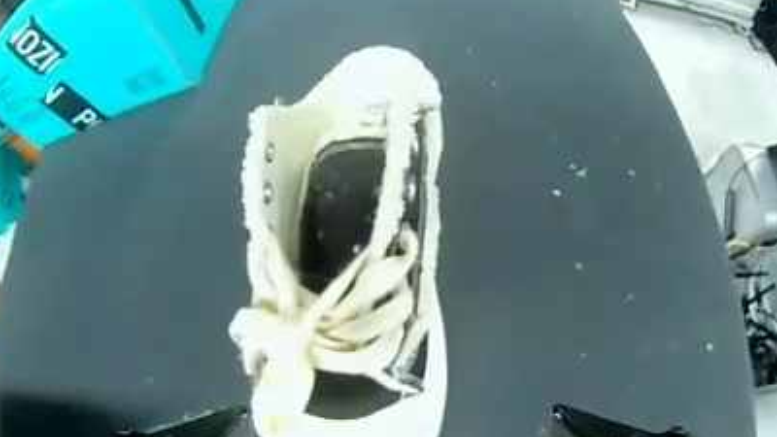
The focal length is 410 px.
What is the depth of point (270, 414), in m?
0.153
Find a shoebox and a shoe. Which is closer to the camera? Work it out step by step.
Shoebox: at (117, 32), depth: about 24.2 cm
Shoe: at (337, 329), depth: about 14.9 cm
Compare the depths: 14.9 < 24.2
Closer: shoe
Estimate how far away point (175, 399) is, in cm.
22.9
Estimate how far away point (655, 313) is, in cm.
20.7
